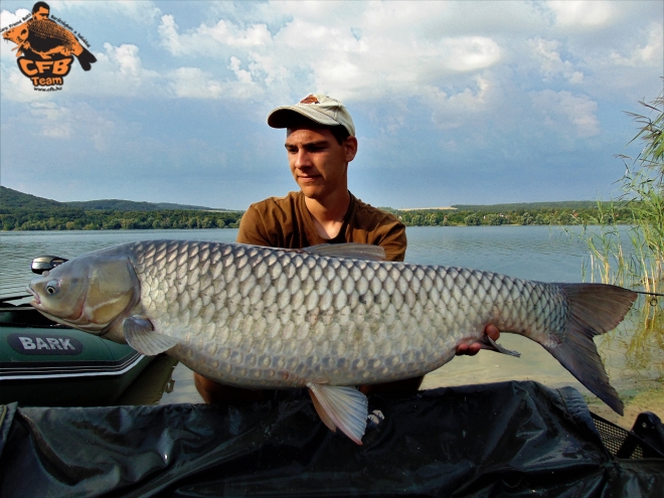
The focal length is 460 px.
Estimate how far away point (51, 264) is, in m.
2.48
